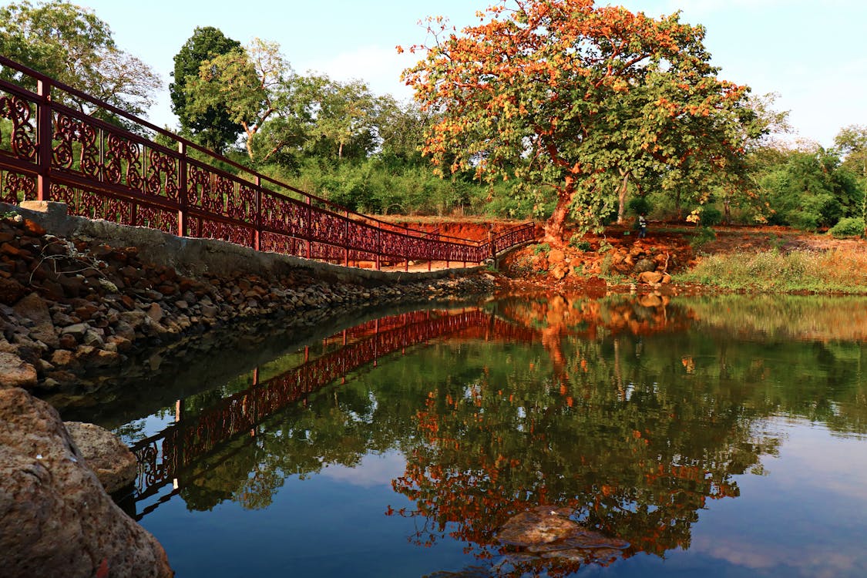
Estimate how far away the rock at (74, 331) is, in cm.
599.0
